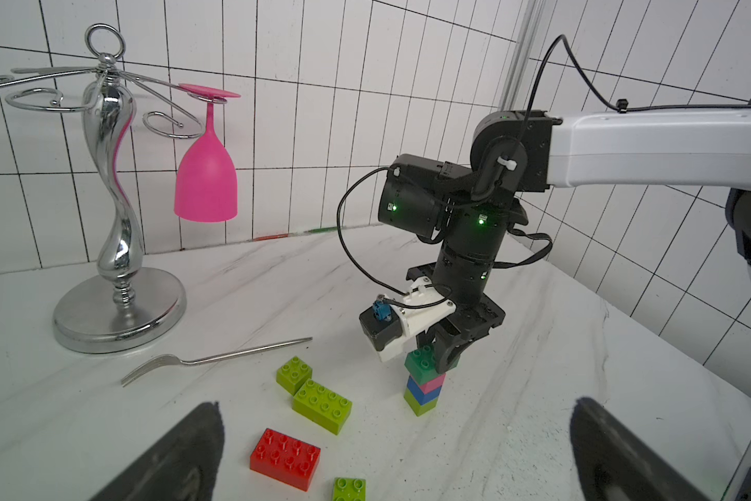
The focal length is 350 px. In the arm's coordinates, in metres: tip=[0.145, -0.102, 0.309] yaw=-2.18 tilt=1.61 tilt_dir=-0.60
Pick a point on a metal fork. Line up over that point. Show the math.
Metal fork: pixel (165, 360)
Spot straight below the gripper: below the picture
Offset right in the picture ~ -0.218 m
Offset up in the picture ~ 0.254 m
Picture right, in the arm's axes = (cos(yaw), sin(yaw)) = (cos(-2.18), sin(-2.18)) = (-0.572, -0.820)
Picture up, in the arm's axes = (-sin(yaw), cos(yaw)) = (0.820, -0.572)
Move = offset right * picture right + offset up * picture up = -0.218 * (-0.572, -0.820) + 0.254 * (0.820, -0.572) = (0.333, 0.033) m
New position = tip + move = (0.145, -0.102) + (0.333, 0.033) = (0.478, -0.069) m
Length of the move = sqrt(0.333**2 + 0.033**2) = 0.335 m
Lined up already (within 0.02 m)? 0.335 >= 0.02, so no
